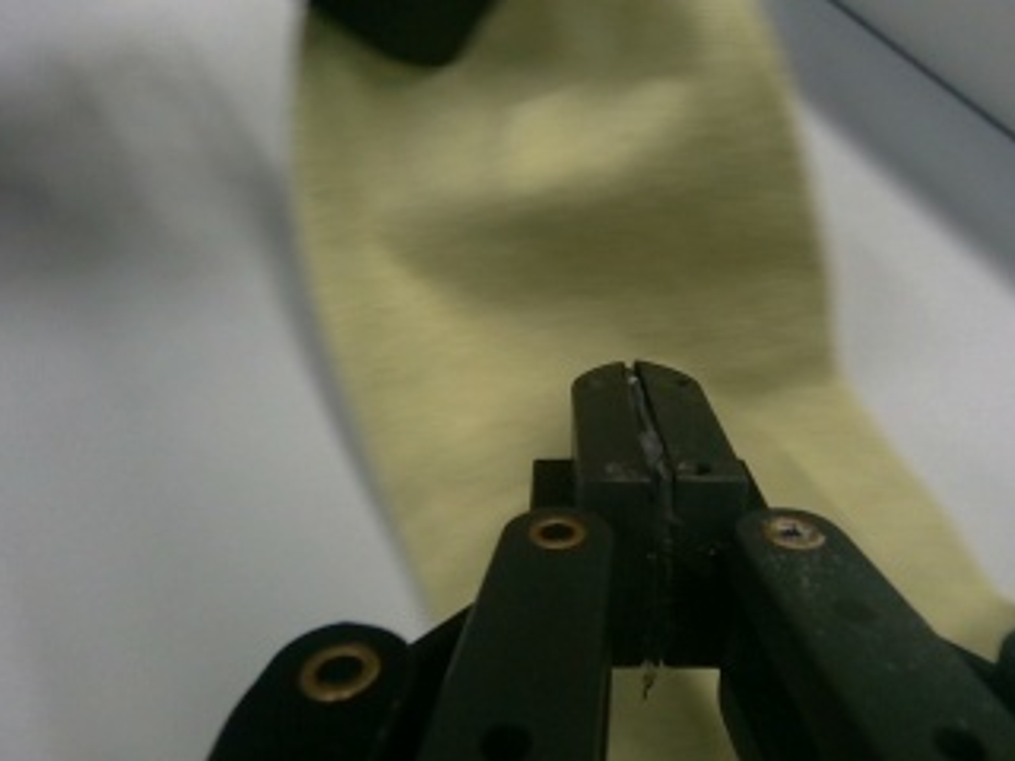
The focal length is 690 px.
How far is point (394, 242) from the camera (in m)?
0.113
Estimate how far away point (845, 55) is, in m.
0.166
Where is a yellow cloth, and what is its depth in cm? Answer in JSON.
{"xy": [559, 223], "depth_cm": 10.6}
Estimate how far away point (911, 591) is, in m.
0.091
